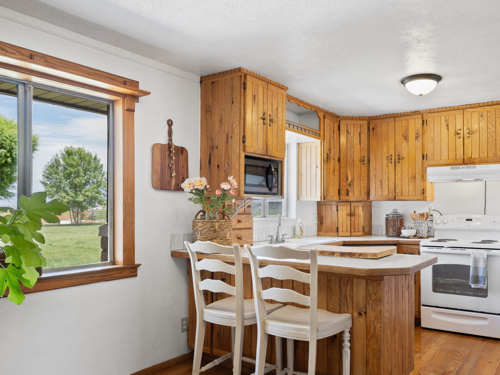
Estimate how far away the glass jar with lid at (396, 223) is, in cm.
518.8
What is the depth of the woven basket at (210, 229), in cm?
328.5
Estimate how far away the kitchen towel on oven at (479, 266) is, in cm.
405.5
